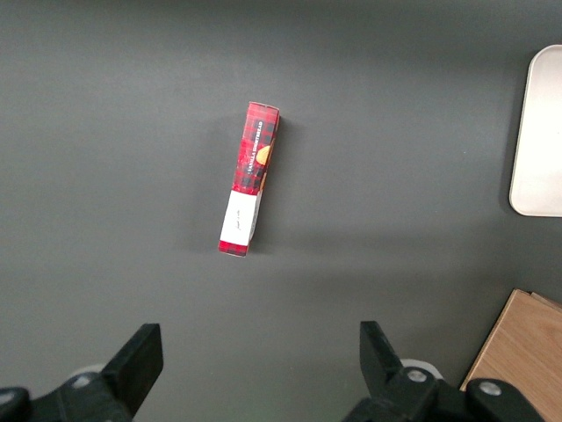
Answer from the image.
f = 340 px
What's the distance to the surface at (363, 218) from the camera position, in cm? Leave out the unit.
56.1
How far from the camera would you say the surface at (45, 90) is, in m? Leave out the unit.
0.514
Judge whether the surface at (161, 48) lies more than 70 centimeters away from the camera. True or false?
False
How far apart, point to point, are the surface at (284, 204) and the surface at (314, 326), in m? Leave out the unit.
0.223
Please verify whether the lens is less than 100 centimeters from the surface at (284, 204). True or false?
True
